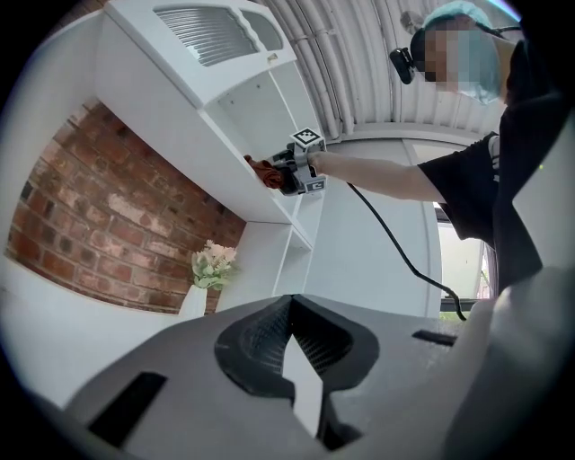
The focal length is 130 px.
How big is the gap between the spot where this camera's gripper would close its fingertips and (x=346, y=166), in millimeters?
302

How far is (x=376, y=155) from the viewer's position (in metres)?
1.224

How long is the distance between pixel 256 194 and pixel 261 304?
319mm

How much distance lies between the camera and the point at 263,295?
41.2cm

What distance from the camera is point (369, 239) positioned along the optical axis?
96.1cm

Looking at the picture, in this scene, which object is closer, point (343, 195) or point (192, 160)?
point (192, 160)

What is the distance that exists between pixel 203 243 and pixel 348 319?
1.873ft

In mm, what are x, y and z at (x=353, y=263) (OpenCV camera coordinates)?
(487, 264, 941)

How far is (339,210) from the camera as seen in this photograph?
1.158 m

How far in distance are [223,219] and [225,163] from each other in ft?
1.156

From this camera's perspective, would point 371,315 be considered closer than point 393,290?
Yes

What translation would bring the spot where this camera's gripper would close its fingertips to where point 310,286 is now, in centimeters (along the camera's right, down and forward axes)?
(16.1, 39.1, 88.0)

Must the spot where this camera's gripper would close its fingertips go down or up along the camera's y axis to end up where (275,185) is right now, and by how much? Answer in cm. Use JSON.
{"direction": "up", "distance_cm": 16.3}

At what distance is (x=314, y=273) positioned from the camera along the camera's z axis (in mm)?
1020

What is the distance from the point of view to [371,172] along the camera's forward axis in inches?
10.94

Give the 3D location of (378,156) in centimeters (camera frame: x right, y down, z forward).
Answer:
(97.5, -77.6, 121.0)

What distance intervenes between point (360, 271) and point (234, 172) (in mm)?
998

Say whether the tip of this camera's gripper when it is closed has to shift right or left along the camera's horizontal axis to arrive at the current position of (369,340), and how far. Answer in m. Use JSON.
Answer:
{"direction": "right", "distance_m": 0.028}

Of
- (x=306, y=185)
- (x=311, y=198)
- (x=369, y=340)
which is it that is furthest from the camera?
(x=311, y=198)

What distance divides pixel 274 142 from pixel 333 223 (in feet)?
2.679

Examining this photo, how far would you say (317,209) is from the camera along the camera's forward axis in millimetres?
802

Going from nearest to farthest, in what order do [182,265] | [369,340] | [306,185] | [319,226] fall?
[369,340], [306,185], [182,265], [319,226]

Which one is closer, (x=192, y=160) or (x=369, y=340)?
(x=369, y=340)

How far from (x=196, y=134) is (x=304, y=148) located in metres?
0.235

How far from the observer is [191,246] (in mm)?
452

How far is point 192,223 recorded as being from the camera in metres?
0.450

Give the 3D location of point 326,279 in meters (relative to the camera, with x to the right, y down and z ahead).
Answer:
(0.288, 0.389, 0.968)
